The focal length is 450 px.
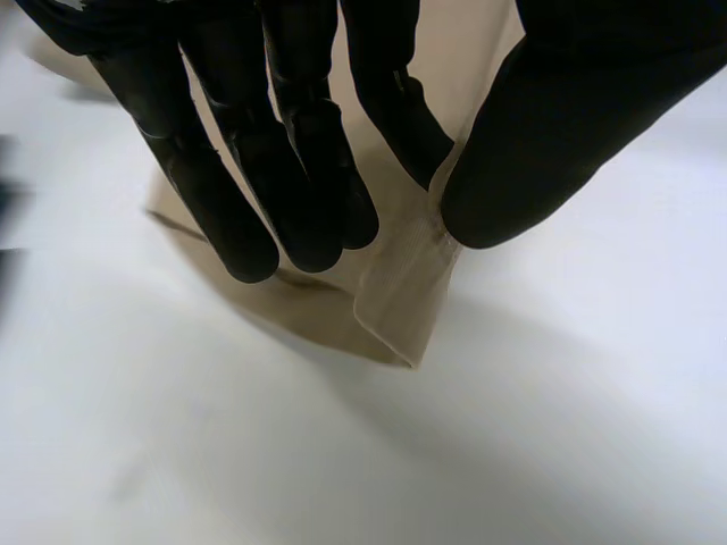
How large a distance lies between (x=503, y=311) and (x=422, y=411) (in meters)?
0.063

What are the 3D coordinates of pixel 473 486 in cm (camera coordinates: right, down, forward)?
(4.7, 9.2, 19.3)

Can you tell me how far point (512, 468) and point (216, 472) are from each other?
0.140 metres

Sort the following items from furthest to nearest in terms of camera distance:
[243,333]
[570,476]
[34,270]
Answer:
[34,270] > [243,333] > [570,476]

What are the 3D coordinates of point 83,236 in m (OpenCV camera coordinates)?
(-0.200, -0.028, 0.315)

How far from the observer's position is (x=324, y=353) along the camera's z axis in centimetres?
22.9

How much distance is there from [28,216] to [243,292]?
0.224 metres

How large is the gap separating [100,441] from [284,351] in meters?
0.114

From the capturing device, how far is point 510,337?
21.5cm

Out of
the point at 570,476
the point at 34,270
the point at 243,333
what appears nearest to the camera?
the point at 570,476

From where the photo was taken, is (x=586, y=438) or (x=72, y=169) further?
(x=72, y=169)

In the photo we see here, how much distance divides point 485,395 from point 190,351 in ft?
0.520

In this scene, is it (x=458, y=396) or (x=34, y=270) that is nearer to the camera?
(x=458, y=396)

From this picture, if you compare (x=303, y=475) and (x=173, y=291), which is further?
(x=173, y=291)

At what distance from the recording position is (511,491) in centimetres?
19.0

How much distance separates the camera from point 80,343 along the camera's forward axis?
274 mm

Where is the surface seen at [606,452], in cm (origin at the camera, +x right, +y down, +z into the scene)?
(10.3, 7.5, 18.9)

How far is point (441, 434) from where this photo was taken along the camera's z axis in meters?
0.204

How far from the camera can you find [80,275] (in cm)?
29.9

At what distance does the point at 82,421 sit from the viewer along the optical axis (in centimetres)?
24.8

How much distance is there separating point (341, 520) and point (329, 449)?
31 mm

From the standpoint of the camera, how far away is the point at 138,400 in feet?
0.798

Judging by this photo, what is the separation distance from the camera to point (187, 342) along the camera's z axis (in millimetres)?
249
